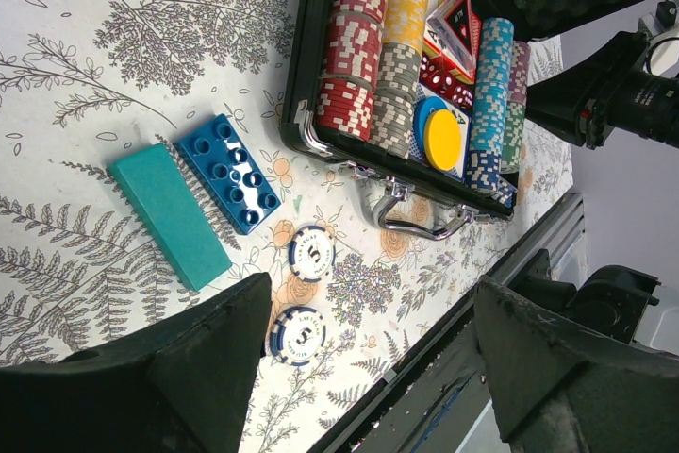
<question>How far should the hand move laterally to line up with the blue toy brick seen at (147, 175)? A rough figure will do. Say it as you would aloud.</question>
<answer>Left by eleven centimetres.</answer>
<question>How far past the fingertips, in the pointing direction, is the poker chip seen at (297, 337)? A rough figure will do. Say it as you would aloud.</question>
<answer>Four centimetres.</answer>
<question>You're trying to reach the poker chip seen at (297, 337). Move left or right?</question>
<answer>Left.</answer>
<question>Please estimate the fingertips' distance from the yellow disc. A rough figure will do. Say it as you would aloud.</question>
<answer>Twenty-two centimetres.</answer>
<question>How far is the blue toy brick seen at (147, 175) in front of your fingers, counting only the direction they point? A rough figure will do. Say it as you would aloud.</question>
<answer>Six centimetres.</answer>
